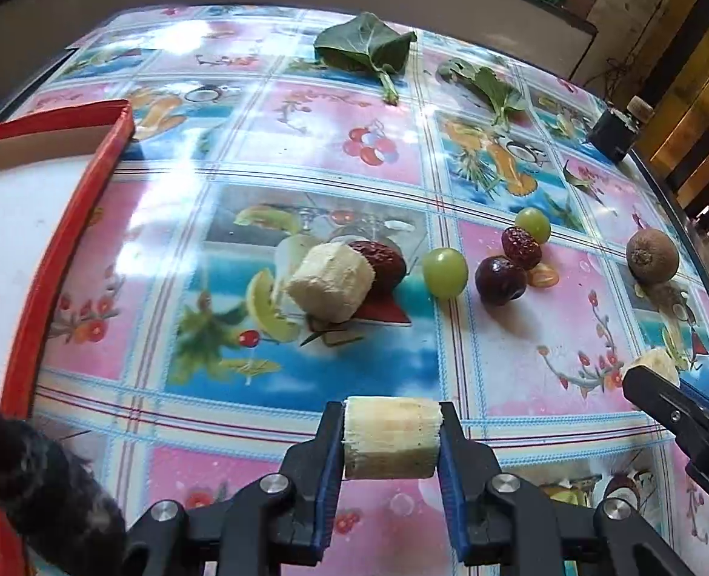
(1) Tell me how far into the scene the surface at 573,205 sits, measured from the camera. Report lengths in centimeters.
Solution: Looks like 27.9 centimeters.
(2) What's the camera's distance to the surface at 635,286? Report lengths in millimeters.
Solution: 239 millimeters or so.
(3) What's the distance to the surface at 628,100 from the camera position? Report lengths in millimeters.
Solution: It's 1039 millimeters away.
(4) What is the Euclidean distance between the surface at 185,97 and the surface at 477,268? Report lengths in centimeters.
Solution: About 27.0 centimeters, straight-line.
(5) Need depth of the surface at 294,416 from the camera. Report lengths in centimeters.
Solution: Estimated at 14.5 centimeters.
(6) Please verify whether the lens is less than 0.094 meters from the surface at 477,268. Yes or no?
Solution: no
